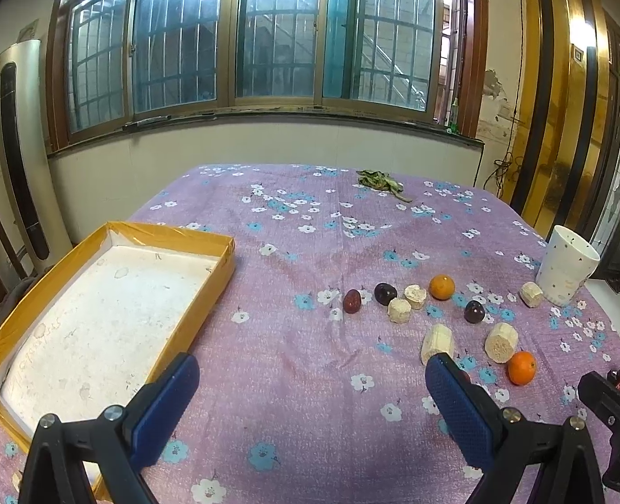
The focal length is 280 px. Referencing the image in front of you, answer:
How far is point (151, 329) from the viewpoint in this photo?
0.241 metres

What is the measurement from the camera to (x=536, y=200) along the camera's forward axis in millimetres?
1048

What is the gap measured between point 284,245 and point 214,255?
0.102 metres

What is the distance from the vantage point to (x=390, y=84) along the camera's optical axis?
1.273 metres

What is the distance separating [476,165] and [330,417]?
1.558 meters

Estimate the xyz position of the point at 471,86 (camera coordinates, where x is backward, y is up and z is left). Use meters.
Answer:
(-1.044, 0.872, -0.821)

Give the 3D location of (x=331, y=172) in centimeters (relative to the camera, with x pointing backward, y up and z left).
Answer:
(-68.5, 20.6, -5.6)

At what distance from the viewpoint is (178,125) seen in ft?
3.944

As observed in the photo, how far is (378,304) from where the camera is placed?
295 millimetres

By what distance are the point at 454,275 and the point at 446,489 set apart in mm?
283

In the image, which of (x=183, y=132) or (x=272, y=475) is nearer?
(x=272, y=475)

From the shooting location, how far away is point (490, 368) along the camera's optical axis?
8.61 inches

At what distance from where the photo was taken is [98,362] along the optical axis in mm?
194

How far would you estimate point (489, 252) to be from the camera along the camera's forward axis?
41.2cm

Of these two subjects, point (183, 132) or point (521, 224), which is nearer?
point (521, 224)

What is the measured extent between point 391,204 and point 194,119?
115.0cm

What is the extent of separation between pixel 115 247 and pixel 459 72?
165.2 centimetres

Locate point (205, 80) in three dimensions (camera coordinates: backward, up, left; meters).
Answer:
(-1.269, 0.997, 0.592)

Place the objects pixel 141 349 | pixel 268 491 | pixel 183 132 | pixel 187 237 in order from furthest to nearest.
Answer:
pixel 183 132 > pixel 187 237 > pixel 141 349 > pixel 268 491

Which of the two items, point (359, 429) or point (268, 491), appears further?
point (359, 429)

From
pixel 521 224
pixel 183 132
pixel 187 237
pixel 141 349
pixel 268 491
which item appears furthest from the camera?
pixel 183 132

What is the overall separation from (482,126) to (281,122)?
1.061m

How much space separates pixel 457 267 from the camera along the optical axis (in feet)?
1.184
